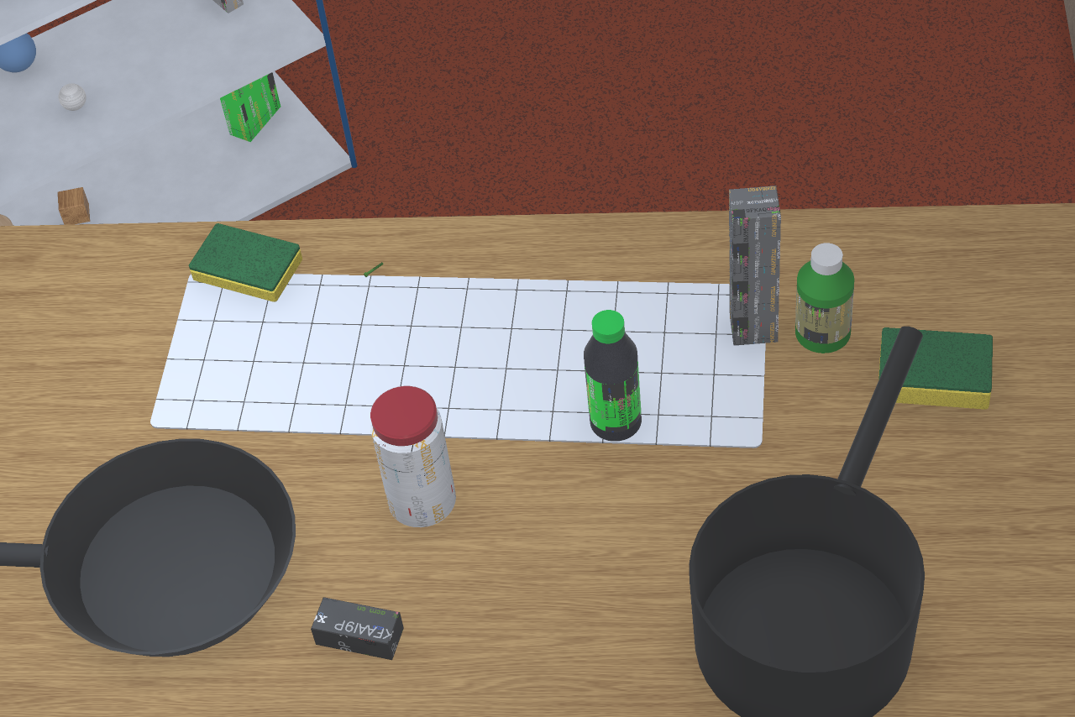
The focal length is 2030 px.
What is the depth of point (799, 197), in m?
3.140
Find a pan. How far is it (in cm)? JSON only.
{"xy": [165, 547], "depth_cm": 193.3}
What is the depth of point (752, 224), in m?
1.894
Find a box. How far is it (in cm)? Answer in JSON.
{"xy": [357, 628], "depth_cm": 183.0}
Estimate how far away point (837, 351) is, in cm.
202.3
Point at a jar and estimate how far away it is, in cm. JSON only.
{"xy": [412, 456], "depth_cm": 183.3}
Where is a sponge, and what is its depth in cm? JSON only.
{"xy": [946, 368], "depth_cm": 195.7}
